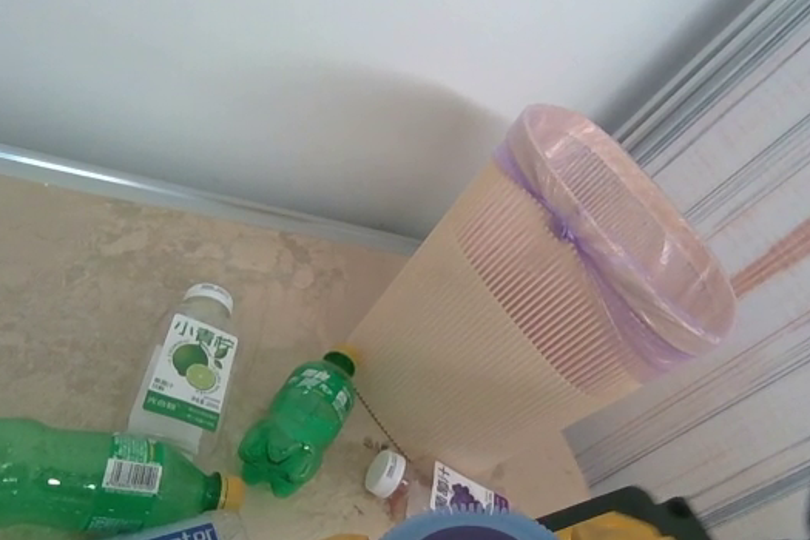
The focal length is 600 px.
Which object would measure longer with a ruler, the green bottle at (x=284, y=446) or the beige bin at (x=562, y=287)?
1) the beige bin
2) the green bottle
1) the beige bin
What should the robot do to move the green bottle at (x=284, y=446) to where the beige bin at (x=562, y=287) is? Give the distances along the camera's left/right, up/down and forward/back.
1) 211 mm left, 120 mm down, 11 mm forward
2) 211 mm right, 120 mm down, 11 mm forward
3) 211 mm left, 120 mm up, 11 mm forward
4) 211 mm right, 120 mm up, 11 mm forward
4) 211 mm right, 120 mm up, 11 mm forward
